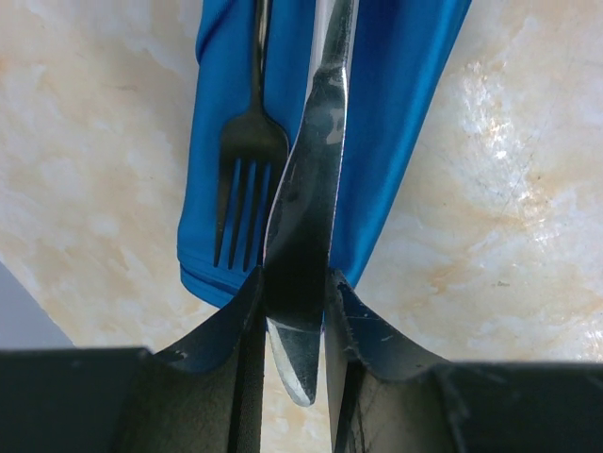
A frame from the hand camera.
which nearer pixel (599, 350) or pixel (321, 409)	pixel (599, 350)
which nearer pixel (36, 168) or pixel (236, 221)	pixel (236, 221)
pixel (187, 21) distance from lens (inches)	6
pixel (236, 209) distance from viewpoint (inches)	6
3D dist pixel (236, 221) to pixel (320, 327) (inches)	2
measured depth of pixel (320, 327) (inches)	6
